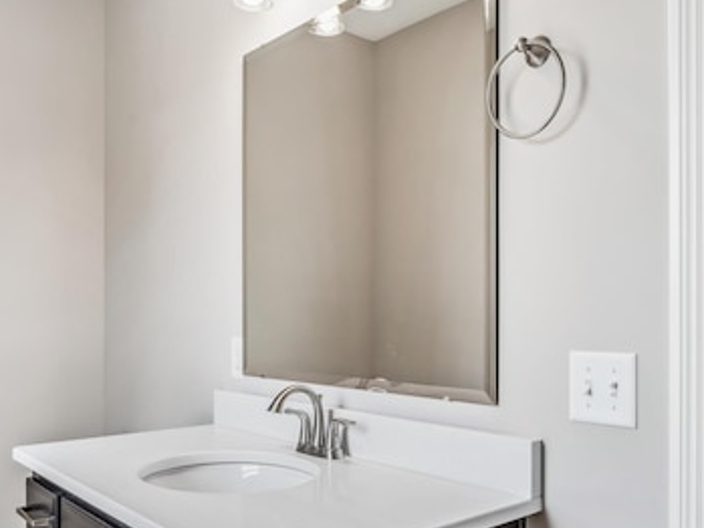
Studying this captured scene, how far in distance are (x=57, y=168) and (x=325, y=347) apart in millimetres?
1559

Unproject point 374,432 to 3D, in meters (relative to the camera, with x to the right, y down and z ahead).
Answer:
(0.05, 0.36, 1.42)

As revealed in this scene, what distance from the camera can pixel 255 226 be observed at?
191cm

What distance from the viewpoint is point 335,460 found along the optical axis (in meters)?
1.46

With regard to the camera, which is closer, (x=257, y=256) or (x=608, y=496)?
(x=608, y=496)

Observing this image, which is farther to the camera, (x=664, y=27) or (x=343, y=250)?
(x=343, y=250)

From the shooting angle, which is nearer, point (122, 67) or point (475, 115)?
point (475, 115)

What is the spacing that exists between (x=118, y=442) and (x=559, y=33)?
133cm

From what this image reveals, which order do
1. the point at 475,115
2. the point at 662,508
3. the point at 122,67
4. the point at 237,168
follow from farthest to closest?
1. the point at 122,67
2. the point at 237,168
3. the point at 475,115
4. the point at 662,508

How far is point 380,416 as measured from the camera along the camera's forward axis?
1433 mm

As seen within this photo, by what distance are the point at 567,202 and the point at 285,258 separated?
87cm

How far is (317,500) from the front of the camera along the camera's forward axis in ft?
3.71

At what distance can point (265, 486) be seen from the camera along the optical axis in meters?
1.53

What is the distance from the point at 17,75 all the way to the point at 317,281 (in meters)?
1.60

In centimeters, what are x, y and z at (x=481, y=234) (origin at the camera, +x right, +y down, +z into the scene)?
(24, -5, 128)

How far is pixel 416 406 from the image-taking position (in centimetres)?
139

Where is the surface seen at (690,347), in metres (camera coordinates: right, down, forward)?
(0.48, 0.12, 0.93)

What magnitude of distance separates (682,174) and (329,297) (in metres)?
0.92

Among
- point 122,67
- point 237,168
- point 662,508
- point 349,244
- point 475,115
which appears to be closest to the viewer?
point 662,508

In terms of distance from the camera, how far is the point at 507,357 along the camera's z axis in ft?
3.96

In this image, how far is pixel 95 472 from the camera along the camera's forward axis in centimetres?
137

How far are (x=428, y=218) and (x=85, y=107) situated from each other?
1.87m

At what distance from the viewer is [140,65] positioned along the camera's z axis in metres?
2.56
